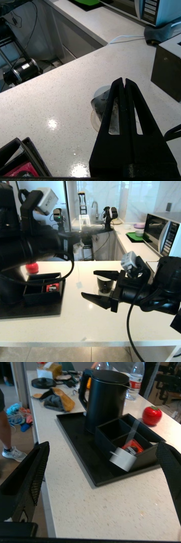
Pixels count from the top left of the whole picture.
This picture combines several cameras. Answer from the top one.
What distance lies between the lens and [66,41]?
1286 mm

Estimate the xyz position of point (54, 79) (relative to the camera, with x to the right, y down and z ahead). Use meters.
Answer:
(-0.133, -0.043, 0.642)

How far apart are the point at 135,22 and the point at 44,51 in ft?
3.802

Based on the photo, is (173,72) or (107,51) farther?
(107,51)

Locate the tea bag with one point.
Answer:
(102, 104)

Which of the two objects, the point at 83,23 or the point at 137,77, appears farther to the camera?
the point at 83,23

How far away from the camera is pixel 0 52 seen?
1253mm

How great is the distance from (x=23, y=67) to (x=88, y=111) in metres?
0.924

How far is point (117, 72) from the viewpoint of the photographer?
2.056 feet

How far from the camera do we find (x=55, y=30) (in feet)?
4.558

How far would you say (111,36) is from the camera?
0.810 m

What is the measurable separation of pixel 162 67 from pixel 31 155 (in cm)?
43.0

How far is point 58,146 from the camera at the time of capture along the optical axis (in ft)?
1.514

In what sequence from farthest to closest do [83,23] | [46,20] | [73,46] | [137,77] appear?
[46,20] > [73,46] > [83,23] > [137,77]

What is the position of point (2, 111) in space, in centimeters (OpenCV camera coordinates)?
(-28.6, 6.9, 56.6)

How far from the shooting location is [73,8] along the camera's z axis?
3.450 feet

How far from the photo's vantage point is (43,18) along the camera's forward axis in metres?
1.522

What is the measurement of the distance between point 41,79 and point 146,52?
17.79 inches
